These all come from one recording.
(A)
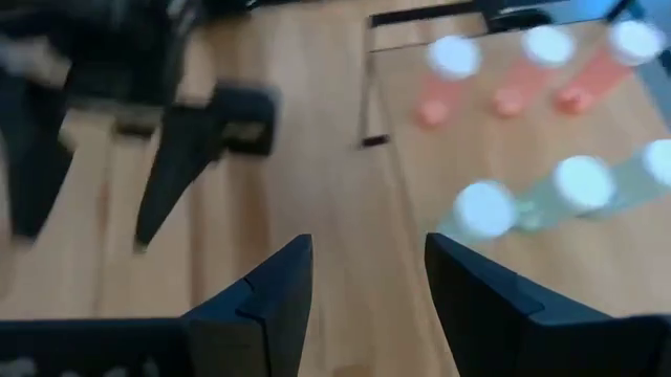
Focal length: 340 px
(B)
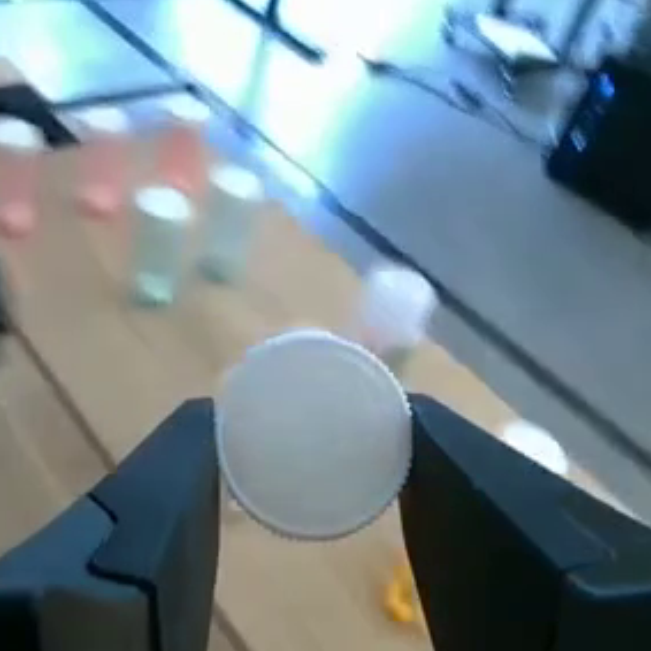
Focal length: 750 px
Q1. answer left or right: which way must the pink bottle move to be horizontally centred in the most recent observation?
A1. right

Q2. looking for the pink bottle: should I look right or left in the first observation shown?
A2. right

